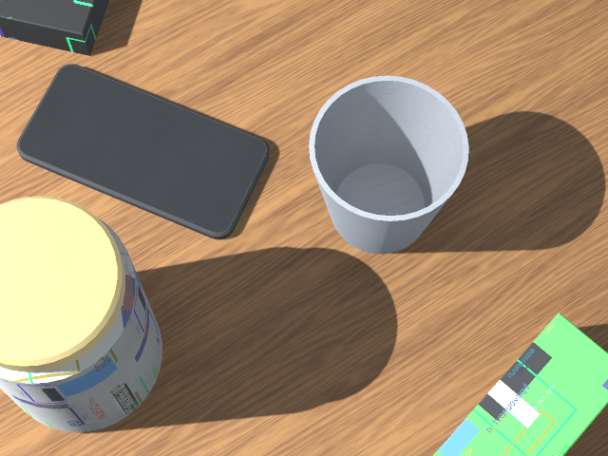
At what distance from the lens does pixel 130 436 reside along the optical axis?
0.66 meters

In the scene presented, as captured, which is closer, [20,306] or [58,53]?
[20,306]

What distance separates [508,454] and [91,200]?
285 mm

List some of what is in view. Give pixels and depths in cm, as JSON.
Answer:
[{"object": "cup", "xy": [387, 160], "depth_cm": 71.2}]

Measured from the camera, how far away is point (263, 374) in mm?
674

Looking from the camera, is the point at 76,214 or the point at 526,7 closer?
the point at 76,214

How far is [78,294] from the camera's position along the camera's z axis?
0.54m

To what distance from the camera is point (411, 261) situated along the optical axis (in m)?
0.70

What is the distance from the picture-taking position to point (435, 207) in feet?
2.02

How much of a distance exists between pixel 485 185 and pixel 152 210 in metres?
0.20

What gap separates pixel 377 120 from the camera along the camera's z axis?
67.6 centimetres

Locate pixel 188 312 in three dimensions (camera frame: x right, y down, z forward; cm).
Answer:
(-6.7, 4.9, 68.7)

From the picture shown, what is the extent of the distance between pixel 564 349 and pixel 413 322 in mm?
90

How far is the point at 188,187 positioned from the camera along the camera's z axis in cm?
70.6

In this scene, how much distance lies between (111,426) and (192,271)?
0.10 metres

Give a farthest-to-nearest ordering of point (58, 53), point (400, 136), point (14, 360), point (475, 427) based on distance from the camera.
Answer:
point (58, 53) → point (400, 136) → point (475, 427) → point (14, 360)

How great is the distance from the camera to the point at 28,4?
2.391ft

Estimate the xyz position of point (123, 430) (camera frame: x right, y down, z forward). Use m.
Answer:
(-0.101, 0.113, 0.663)
